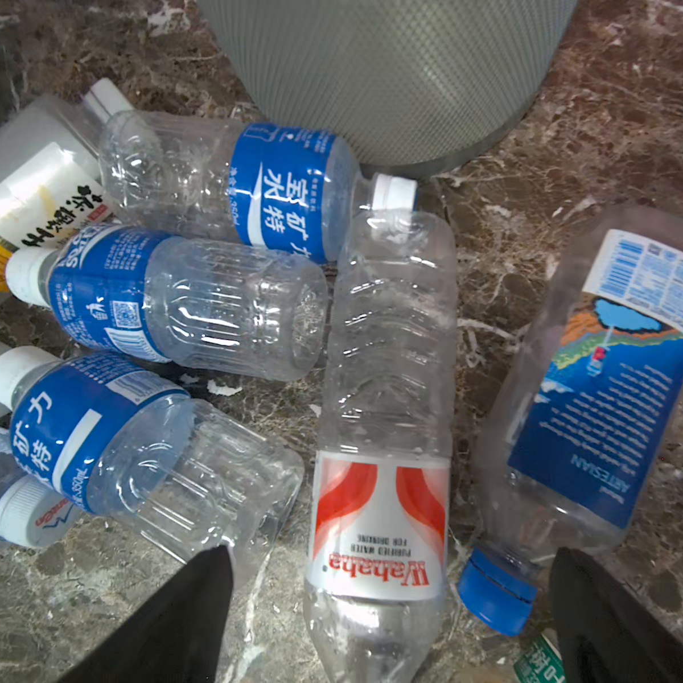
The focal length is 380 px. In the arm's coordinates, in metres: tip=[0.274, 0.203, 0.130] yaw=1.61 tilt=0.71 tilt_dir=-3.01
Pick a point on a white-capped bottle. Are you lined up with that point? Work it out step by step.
White-capped bottle: at (155, 295)
Going straight down, the gripper lands at: (394, 527)
Gap right in the image: about -0.108 m
Gap up in the image: about 0.093 m
Image right, in the arm's axes = (cos(yaw), sin(yaw)) = (cos(1.61), sin(1.61)) = (-0.039, 0.999)
Image up, in the arm's axes = (-sin(yaw), cos(yaw)) = (-0.999, -0.039)
Move = gap right * image right + gap up * image up = -0.108 * (-0.039, 0.999) + 0.093 * (-0.999, -0.039) = (-0.089, -0.112) m
Target = tip + move = (0.274, 0.203) + (-0.089, -0.112) = (0.185, 0.091) m
Distance to move = sqrt((-0.089)^2 + (-0.112)^2) = 0.143 m
Lined up (within 0.02 m)? 0.143 >= 0.02, so no
